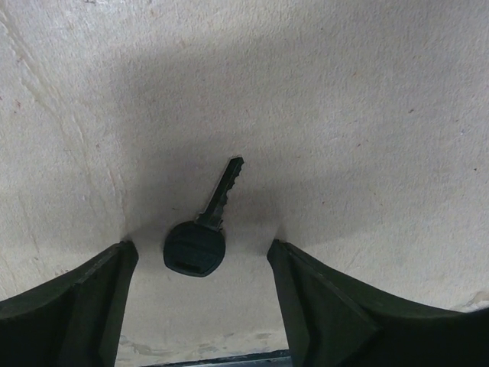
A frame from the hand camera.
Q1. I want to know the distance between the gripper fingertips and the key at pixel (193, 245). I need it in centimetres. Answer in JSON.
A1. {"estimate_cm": 0.6}

